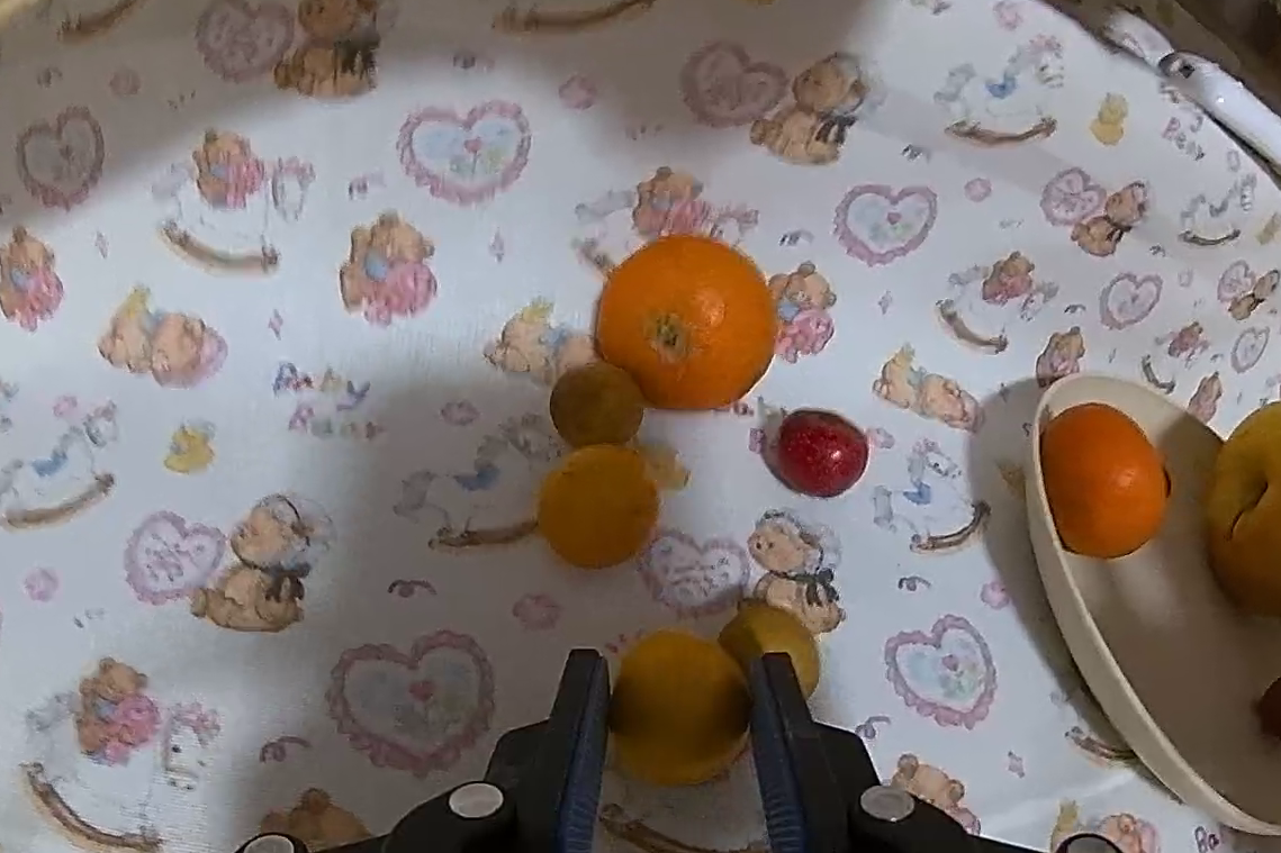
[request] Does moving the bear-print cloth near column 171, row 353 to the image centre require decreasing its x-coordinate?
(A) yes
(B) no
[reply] (B)
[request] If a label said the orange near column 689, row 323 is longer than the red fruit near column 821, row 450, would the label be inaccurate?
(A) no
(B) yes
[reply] (A)
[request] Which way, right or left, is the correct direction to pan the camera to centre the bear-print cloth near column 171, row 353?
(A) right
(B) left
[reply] (B)
